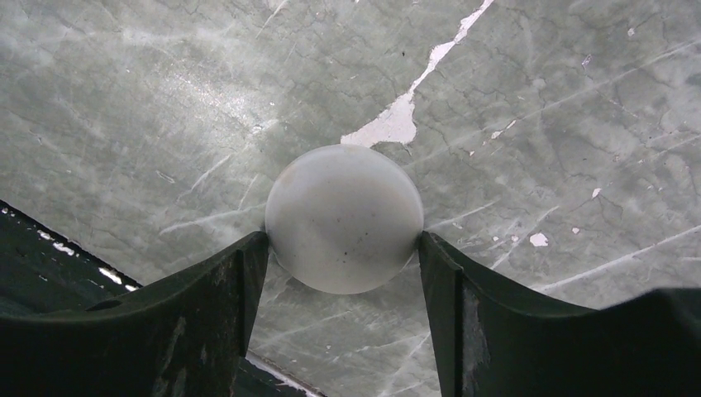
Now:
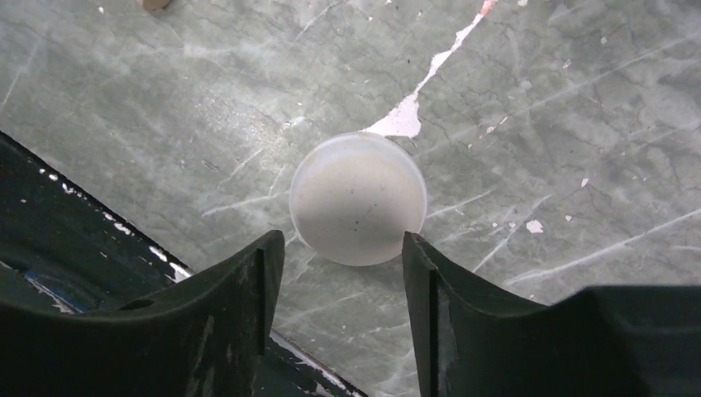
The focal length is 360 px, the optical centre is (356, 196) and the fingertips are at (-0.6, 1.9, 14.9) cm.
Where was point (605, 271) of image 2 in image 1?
[610, 284]
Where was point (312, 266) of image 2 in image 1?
[292, 286]
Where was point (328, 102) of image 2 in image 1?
[306, 102]
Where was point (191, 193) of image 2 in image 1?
[145, 207]
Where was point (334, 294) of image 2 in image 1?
[317, 314]
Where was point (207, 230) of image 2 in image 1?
[167, 249]
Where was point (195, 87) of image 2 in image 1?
[141, 82]
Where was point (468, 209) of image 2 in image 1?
[467, 222]
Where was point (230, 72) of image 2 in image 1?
[184, 64]
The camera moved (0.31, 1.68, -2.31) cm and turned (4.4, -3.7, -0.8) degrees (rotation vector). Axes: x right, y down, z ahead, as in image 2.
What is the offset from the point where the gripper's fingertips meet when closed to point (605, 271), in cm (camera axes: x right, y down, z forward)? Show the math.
Match in image 1: (610, 284)
Lens distortion: small
Corrected for the turn = (610, 284) rotated by (-4.4, 3.7, 0.8) degrees = (652, 323)
Shift in y = 323 - 271 = 52 px
Pixels from centre = 323 - 196 = 127 px
Depth = (focal length · move down - pixels from centre · move ahead) / shift = (360 · 1.68 - 127 · (-2.31)) / 52 = (604.8 - (-293.37)) / 52 = 898.17 / 52 = 17.3 cm
Right of the camera = (x - centre x) · depth / focal length = (605 - 356) · 17.3 / 360 = 12.0 cm
Down from the camera = (y - centre y) · depth / focal length = (271 - 196) · 17.3 / 360 = 3.6 cm
From the fingertips = (right, down, depth) - fingertips = (12.0, 3.6, 17.3) - (-0.6, 1.9, 14.9) = (12.6, 1.7, 2.4) cm
Between the fingers? no
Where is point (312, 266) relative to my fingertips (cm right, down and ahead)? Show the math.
Match in image 1: (292, 286)
Lens distortion: small
Corrected for the turn = (292, 286) rotated by (-4.4, 3.7, 0.8) degrees = (313, 314)
Shift in y = 314 - 266 = 48 px
Pixels from centre = 314 - 196 = 118 px
Depth = (focal length · move down - pixels from centre · move ahead) / shift = (360 · 1.68 - 118 · (-2.31)) / 48 = (604.8 - (-272.58)) / 48 = 877.38 / 48 = 18.3 cm
Right of the camera = (x - centre x) · depth / focal length = (312 - 356) · 18.3 / 360 = -2.2 cm
Down from the camera = (y - centre y) · depth / focal length = (266 - 196) · 18.3 / 360 = 3.6 cm
From the fingertips = (right, down, depth) - fingertips = (-2.2, 3.6, 18.3) - (-0.6, 1.9, 14.9) = (-1.6, 1.7, 3.4) cm
Between the fingers? no
